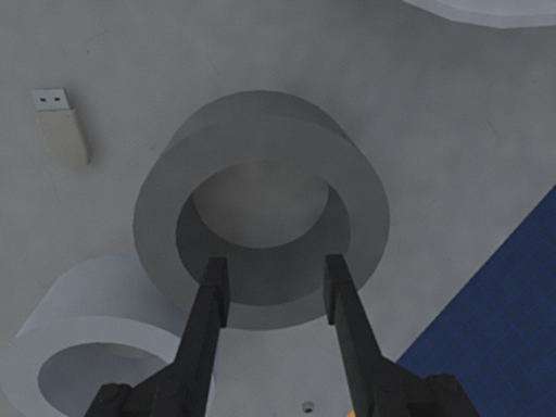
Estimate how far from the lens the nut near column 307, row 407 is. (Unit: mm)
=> 286 millimeters
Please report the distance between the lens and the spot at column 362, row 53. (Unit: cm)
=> 16 centimeters
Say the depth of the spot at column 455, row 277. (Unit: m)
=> 0.23 meters
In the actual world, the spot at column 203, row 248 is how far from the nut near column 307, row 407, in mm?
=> 192 millimeters
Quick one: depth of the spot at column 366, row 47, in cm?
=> 16 centimeters
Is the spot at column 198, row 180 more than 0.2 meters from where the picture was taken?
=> no
